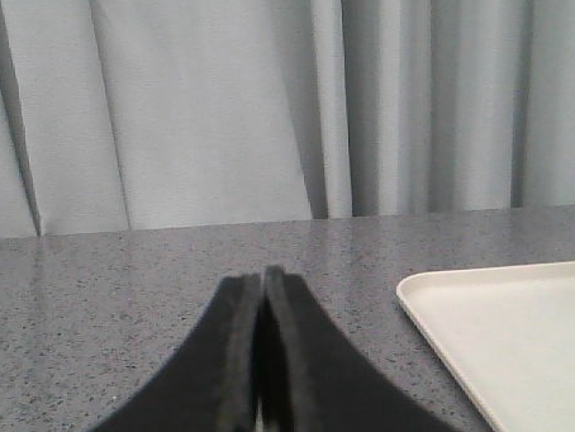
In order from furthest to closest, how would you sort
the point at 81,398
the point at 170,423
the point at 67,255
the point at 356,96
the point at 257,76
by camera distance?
the point at 356,96
the point at 257,76
the point at 67,255
the point at 81,398
the point at 170,423

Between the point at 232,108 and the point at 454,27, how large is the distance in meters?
0.25

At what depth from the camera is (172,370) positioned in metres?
0.08

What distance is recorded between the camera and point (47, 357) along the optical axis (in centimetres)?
38.4

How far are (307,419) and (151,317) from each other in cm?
38.1

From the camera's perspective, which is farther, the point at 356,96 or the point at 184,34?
the point at 356,96

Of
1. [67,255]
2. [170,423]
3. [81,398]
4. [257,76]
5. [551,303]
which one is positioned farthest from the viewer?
[257,76]

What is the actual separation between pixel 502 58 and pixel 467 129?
0.08 meters

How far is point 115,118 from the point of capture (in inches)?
24.19

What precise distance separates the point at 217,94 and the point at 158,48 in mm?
73

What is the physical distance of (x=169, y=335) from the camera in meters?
0.41

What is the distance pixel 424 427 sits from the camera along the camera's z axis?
0.07 metres

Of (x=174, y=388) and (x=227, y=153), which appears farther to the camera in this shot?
(x=227, y=153)

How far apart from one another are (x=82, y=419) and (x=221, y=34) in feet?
1.29

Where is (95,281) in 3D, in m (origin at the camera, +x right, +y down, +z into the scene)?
(-0.155, 0.053, 0.501)

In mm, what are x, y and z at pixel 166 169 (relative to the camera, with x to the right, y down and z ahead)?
(-124, -48, 631)

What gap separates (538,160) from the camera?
27.63 inches

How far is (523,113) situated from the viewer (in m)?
0.69

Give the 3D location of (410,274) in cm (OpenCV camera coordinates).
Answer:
(9.7, 4.5, 50.0)

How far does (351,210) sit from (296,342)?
1.951 ft

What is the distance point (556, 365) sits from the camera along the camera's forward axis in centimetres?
35.6

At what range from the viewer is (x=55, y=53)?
568 mm
